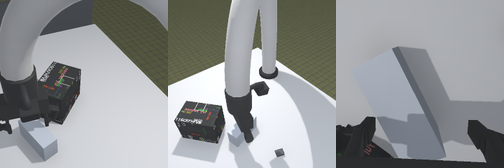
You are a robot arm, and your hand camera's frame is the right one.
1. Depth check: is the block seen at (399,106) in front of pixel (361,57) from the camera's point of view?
Yes
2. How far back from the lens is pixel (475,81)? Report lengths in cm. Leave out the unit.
19
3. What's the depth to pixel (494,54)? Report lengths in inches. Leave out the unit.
7
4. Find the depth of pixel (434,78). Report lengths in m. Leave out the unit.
0.19
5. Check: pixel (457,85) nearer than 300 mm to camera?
Yes
